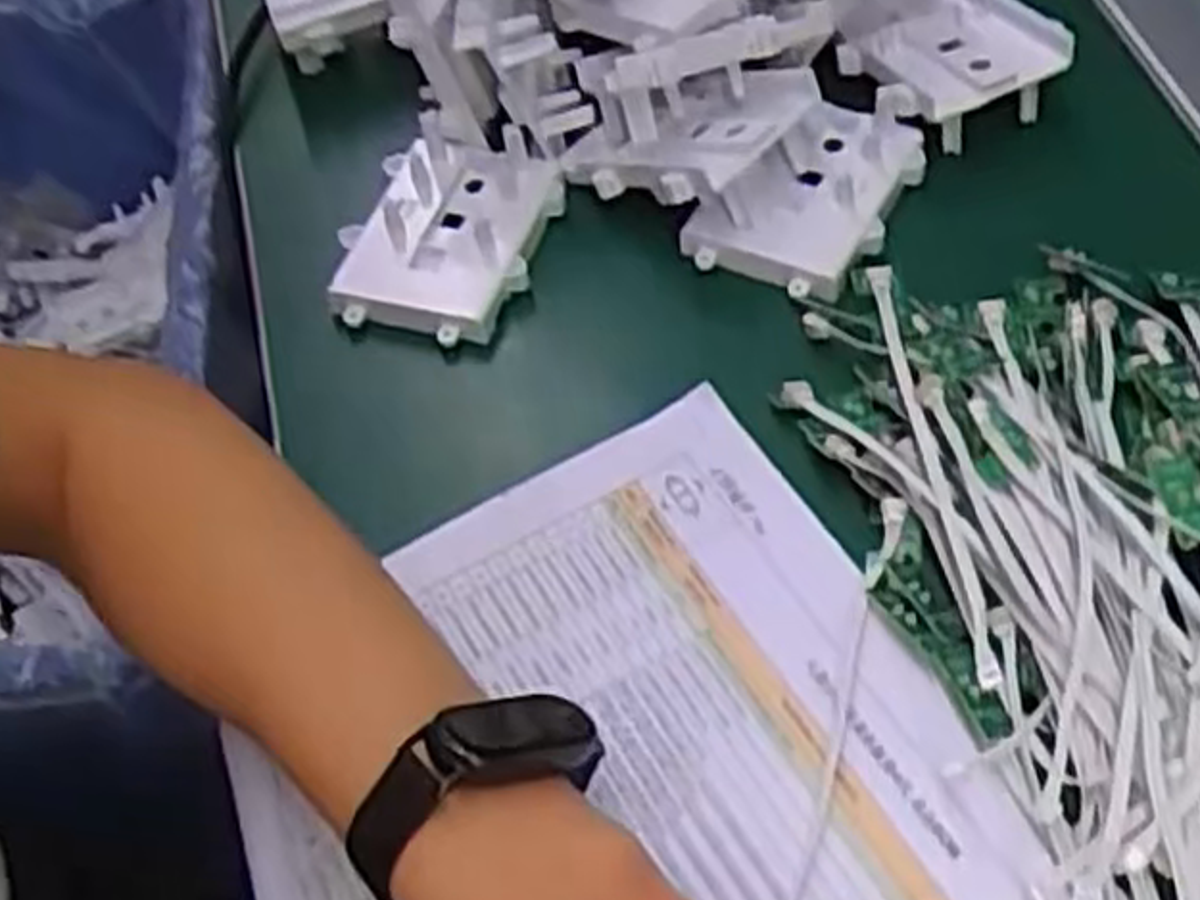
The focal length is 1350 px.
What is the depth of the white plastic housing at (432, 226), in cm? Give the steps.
Edge pixels: (492, 151), (441, 347)
Physical size: about 7.4 cm
Size in the image = sqrt((492 - 441)^2 + (347 - 151)^2) = 203 px
Distance from the camera = focal length * physical size / size in the image = 1350 * 7.4 / 203 = 49.2 cm
